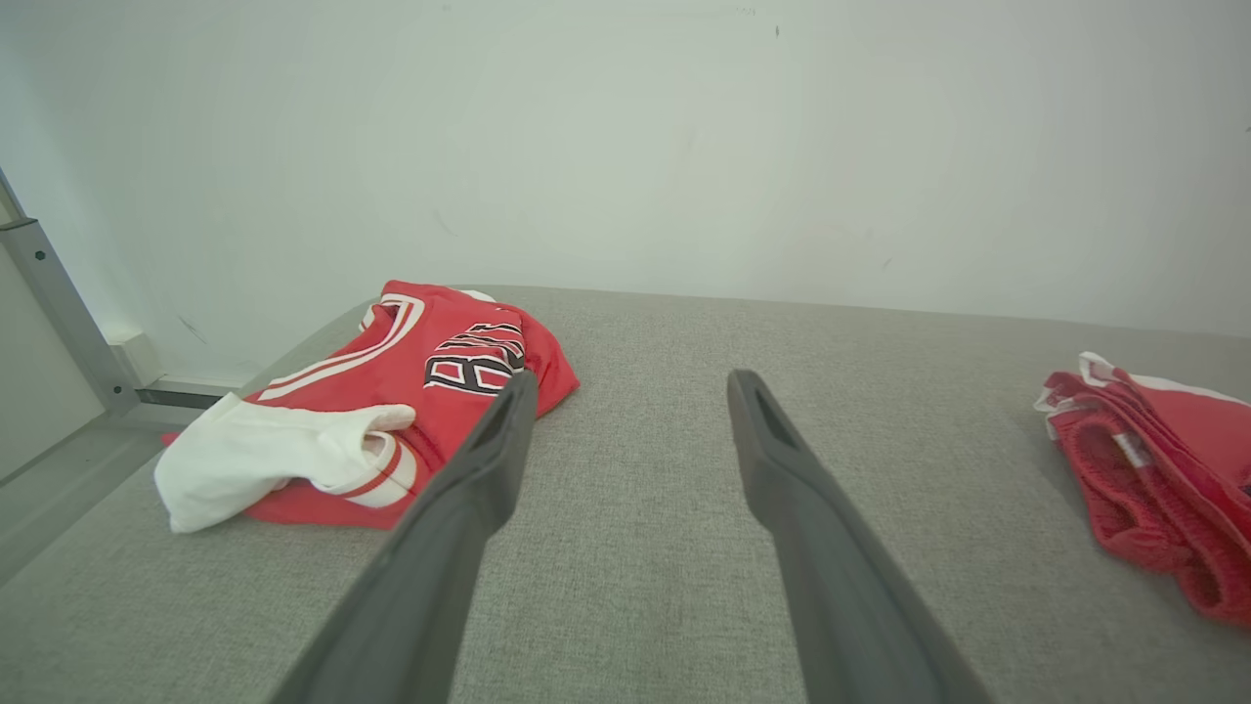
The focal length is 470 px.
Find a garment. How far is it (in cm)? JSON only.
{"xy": [323, 451], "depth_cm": 20.0}
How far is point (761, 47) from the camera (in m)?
0.509
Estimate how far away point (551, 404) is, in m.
0.293
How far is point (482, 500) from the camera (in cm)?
7.7
